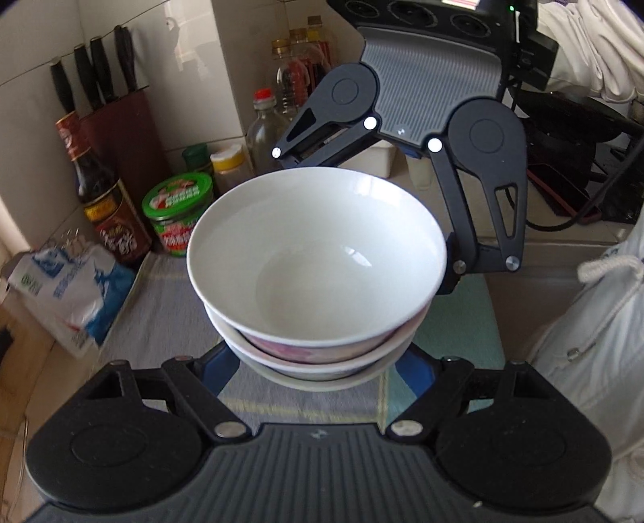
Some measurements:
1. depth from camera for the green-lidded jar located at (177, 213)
Its depth is about 33.3 cm.
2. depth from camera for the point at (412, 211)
Its depth is about 12.6 cm.
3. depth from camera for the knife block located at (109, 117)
Its depth is about 29.6 cm.
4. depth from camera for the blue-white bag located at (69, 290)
Its depth is about 26.8 cm.
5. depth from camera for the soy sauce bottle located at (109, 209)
Its depth is about 31.0 cm.
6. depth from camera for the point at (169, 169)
Its depth is about 43.7 cm.
